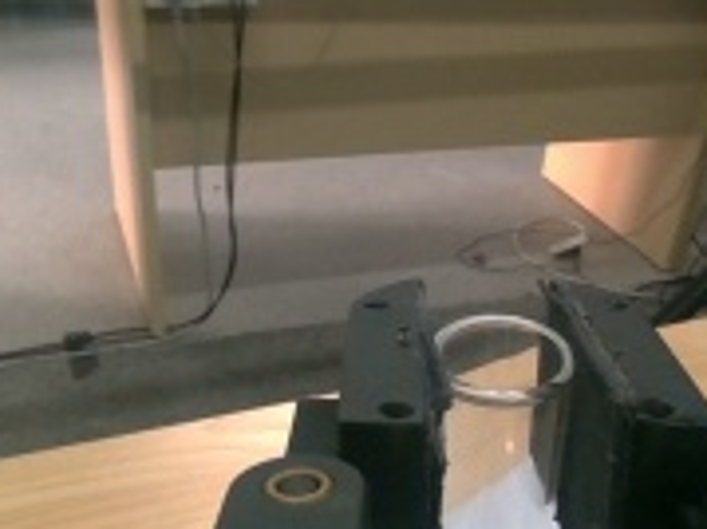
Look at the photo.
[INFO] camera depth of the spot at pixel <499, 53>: 1.61 metres
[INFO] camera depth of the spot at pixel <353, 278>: 1.86 metres
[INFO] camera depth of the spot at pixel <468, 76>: 1.61 metres
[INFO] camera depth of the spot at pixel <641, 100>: 1.76 metres
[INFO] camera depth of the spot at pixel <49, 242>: 1.98 metres
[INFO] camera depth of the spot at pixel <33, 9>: 3.84 metres
